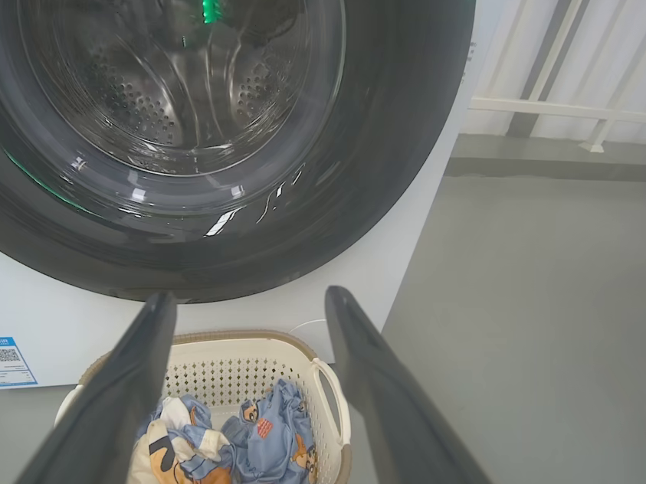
**Question:** Depth of the surface at 479,222 from the viewer, in inches? Number only.
**Answer:** 42.0

**Question:** Depth of the surface at 608,31 from the viewer, in inches? Number only.
**Answer:** 47.3

**Question:** Depth of the surface at 582,476 from the viewer, in inches? Number only.
**Answer:** 21.7

**Question:** Depth of the surface at 635,49 from the viewer, in inches? Number only.
**Answer:** 49.3

**Question:** Depth of the surface at 457,12 from the viewer, in inches? Number only.
**Answer:** 11.2

